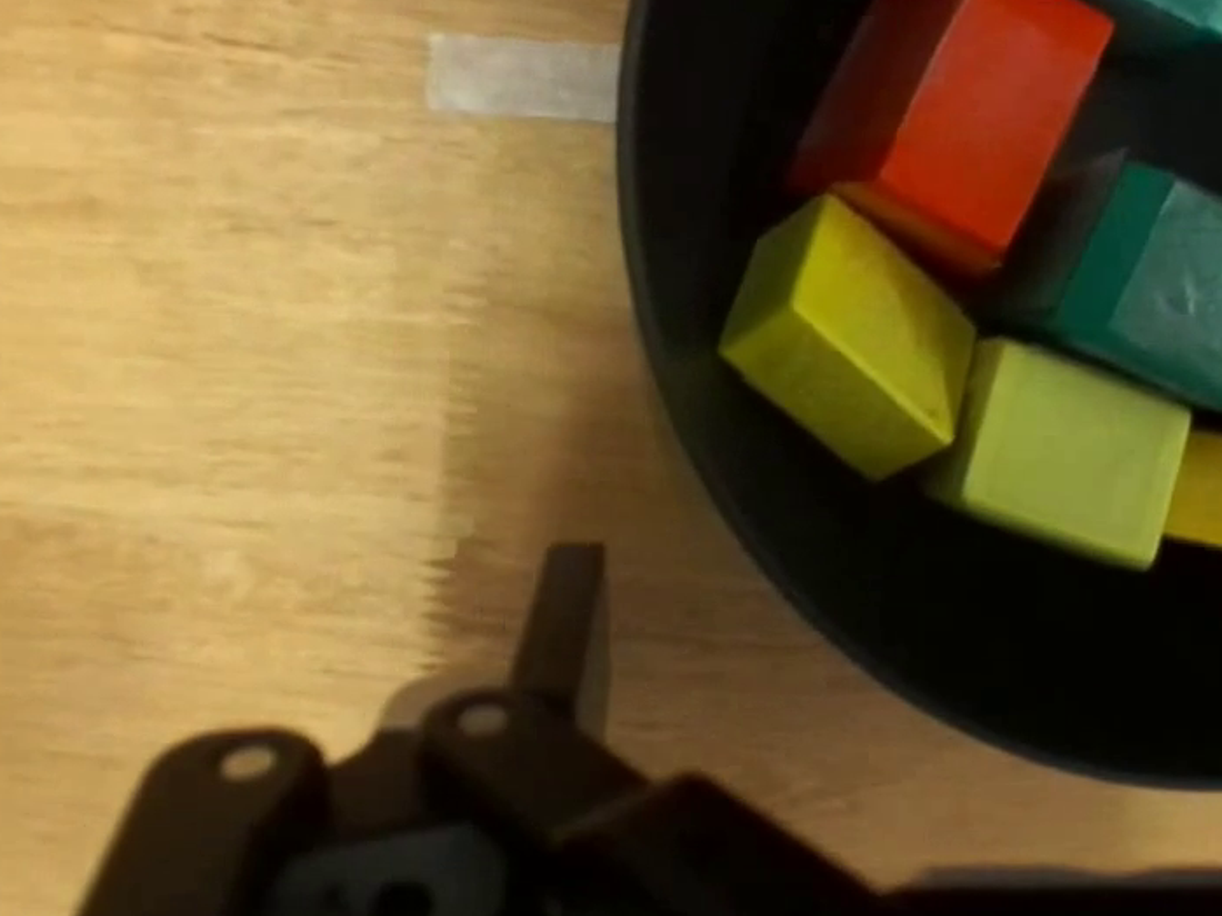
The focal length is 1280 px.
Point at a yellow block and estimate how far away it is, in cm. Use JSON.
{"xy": [848, 334], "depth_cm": 19.3}
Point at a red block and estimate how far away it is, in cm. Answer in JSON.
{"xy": [974, 55], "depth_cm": 18.8}
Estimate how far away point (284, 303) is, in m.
0.221
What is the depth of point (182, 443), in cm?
22.3
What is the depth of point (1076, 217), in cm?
19.6
